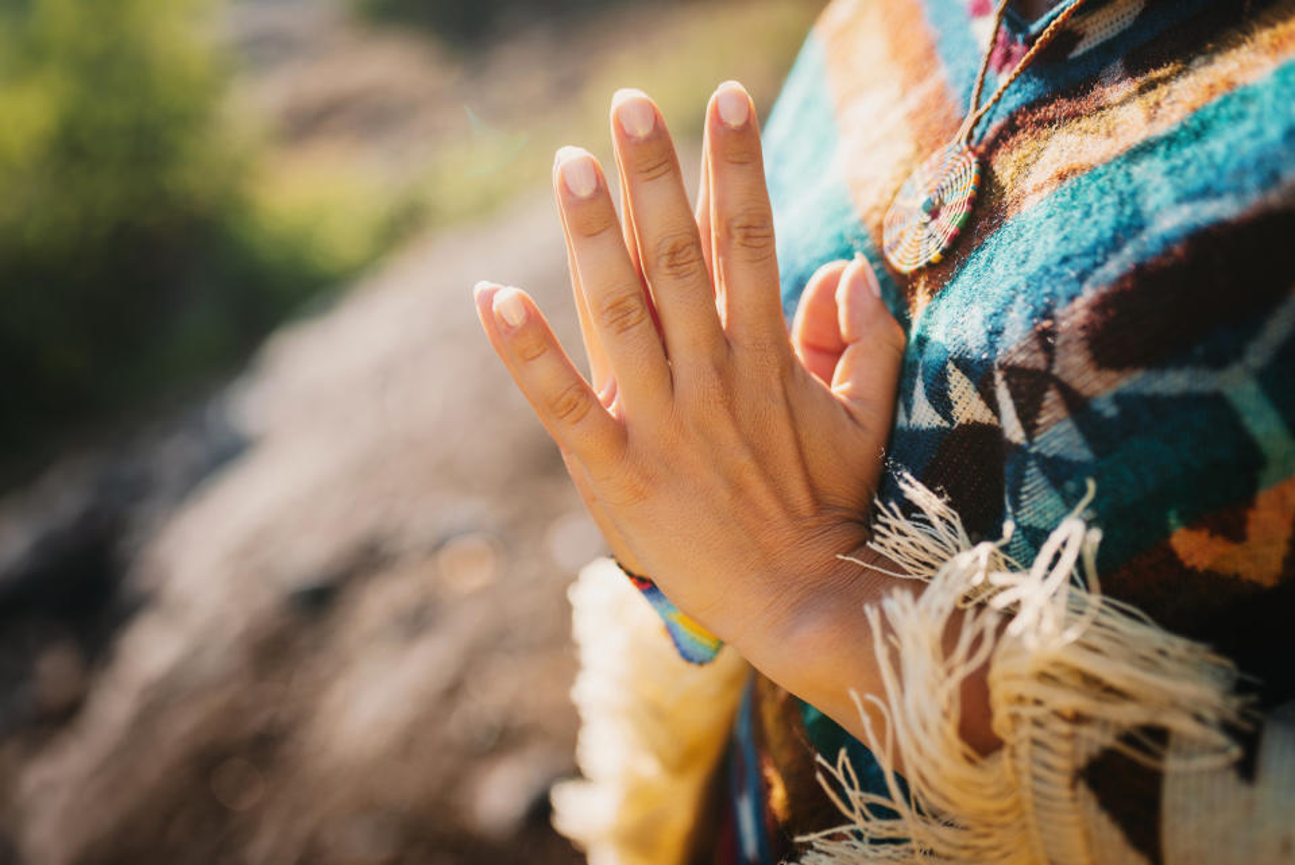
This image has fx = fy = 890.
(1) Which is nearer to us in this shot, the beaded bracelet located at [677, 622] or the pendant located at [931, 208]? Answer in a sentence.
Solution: Pretty sure it's the pendant.
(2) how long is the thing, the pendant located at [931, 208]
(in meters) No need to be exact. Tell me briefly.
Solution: Around 0.04 meters long.
